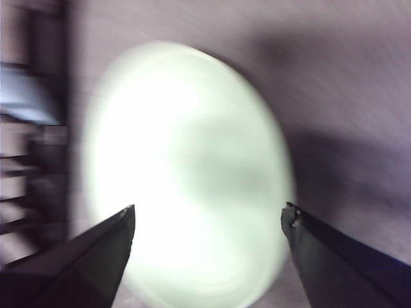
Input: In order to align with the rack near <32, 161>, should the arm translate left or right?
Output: left
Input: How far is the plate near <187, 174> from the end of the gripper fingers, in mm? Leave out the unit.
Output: 104
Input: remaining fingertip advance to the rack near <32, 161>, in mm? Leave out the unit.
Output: 233
